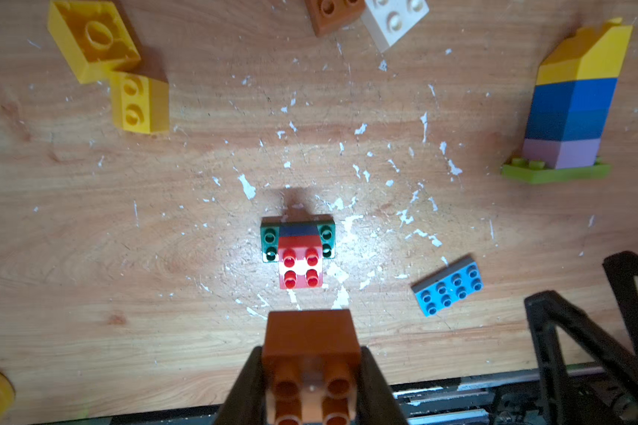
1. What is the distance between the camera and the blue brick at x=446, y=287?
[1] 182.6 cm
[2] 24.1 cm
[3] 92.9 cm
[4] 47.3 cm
[2]
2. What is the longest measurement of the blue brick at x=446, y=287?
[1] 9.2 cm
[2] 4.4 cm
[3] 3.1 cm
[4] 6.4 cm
[4]
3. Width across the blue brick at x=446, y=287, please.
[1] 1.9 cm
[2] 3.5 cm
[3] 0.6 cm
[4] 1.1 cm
[2]
